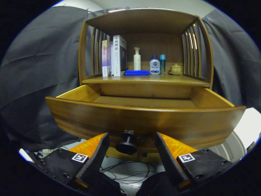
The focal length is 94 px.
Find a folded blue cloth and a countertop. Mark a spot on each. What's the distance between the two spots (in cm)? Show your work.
Folded blue cloth: pixel (136, 71), depth ~ 49.1 cm
Countertop: pixel (146, 80), depth ~ 31.8 cm
Difference in the image plane ~ 9.5 cm
Depth difference = 49.1 - 31.8 = 17.3 cm
Distance = sqrt(difference in the image plane**2 + depth difference**2) = sqrt(9.5**2 + 17.3**2) = 19.7 cm
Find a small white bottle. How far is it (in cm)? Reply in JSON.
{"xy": [154, 65], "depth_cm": 50.7}
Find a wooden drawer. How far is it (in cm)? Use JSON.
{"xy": [146, 120], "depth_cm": 13.8}
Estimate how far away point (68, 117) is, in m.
0.181
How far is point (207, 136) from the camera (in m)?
0.135
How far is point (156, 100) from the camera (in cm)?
41.8
